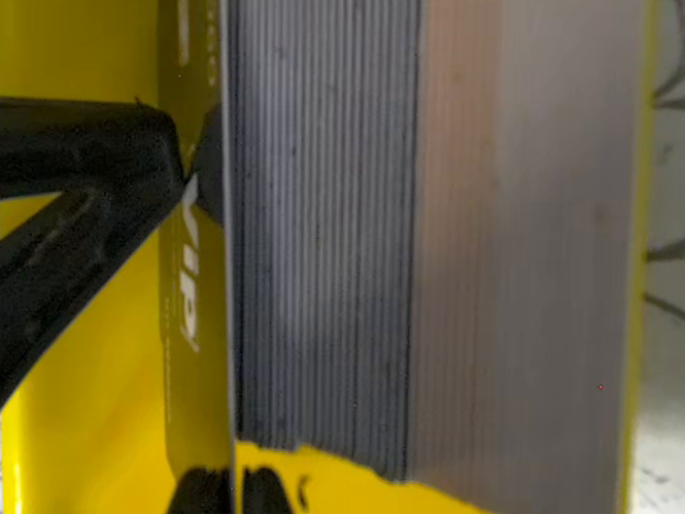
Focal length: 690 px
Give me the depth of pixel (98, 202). It's roughly 10.1 cm from the lens.
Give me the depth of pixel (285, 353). It's roughly 9.7 cm from the lens.
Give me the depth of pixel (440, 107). It's roughly 8.4 cm from the lens.
